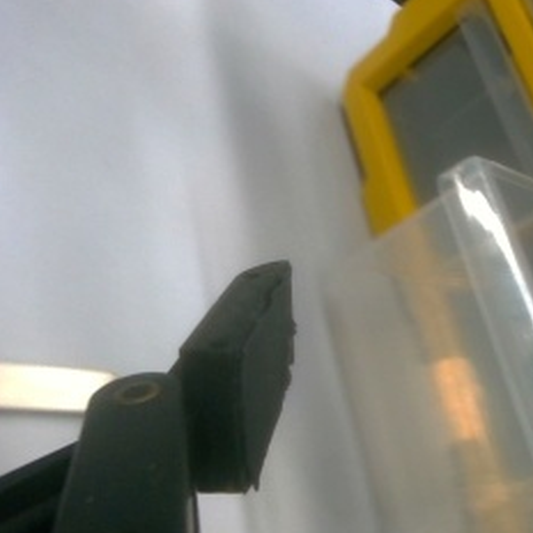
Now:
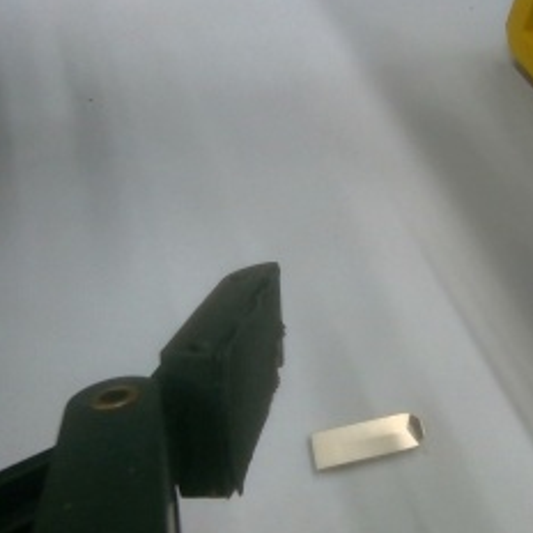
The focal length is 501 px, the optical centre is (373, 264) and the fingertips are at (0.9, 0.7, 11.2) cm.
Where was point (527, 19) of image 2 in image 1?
[367, 78]
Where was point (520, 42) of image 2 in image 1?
[353, 94]
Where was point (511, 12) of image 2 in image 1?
[356, 65]
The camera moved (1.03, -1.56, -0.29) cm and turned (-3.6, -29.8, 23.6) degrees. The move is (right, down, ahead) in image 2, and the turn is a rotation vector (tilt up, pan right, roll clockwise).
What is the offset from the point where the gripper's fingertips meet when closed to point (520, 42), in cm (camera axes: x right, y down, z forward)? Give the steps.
In image 1: (353, 94)
Lens distortion: small
Corrected for the turn = (353, 94) rotated by (3.6, 29.8, -23.6) degrees = (541, 10)
Parallax in y = 10 - 42 = -32 px
Pixels from centre = 10 - 264 = -254 px
Depth = (focal length * move down - pixels from centre * move ahead) / parallax = (501 * (-1.56) - (-254) * (-0.29)) / (-32) = (-781.56 - 73.66) / (-32) = -855.22 / (-32) = 26.7 cm
Right of the camera = (x - centre x) * depth / focal length = (520 - 373) * 26.7 / 501 = 7.8 cm
Down from the camera = (y - centre y) * depth / focal length = (42 - 264) * 26.7 / 501 = -11.8 cm
Offset = (right, down, depth) - fingertips = (7.8, -11.8, 26.7) - (0.9, 0.7, 11.2) = (6.9, -12.5, 15.5) cm
Between the fingers? no
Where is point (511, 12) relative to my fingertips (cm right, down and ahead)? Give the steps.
In image 1: (356, 65)
Lens distortion: small
Corrected for the turn = (356, 65) rotated by (3.6, 29.8, -23.6) degrees = (531, -21)
Parallax in y = -21 - 12 = -33 px
Pixels from centre = -21 - 264 = -285 px
Depth = (focal length * move down - pixels from centre * move ahead) / parallax = (501 * (-1.56) - (-285) * (-0.29)) / (-33) = (-781.56 - 82.65) / (-33) = -864.21 / (-33) = 26.2 cm
Right of the camera = (x - centre x) * depth / focal length = (511 - 373) * 26.2 / 501 = 7.2 cm
Down from the camera = (y - centre y) * depth / focal length = (12 - 264) * 26.2 / 501 = -13.2 cm
Offset = (right, down, depth) - fingertips = (7.2, -13.2, 26.2) - (0.9, 0.7, 11.2) = (6.3, -13.9, 15.0) cm
Between the fingers? no
